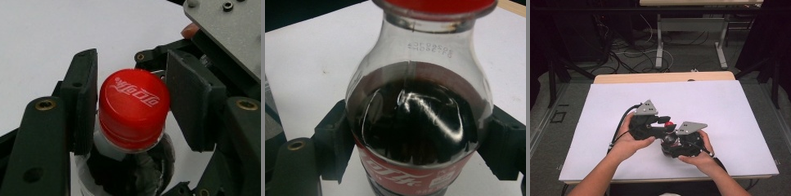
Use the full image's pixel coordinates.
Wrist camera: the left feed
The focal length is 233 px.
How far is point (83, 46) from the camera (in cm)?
38.1
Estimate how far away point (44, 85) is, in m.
0.32
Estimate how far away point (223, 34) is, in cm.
11.3
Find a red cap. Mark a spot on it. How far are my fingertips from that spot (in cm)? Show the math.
Where the fingertips would meet: at (137, 80), depth ~ 11.2 cm
Red cap: at (133, 101), depth ~ 9.6 cm
Ahead = object depth - fingertip depth = 9.6 - 11.2 = -1.6 cm
Right of the fingertips ~ -0.3 cm
Down from the fingertips ~ 0.8 cm
Straight-line distance = sqrt(ahead**2 + right**2 + down**2) = sqrt((-1.6)**2 + (-0.3)**2 + 0.8**2) = 1.8 cm
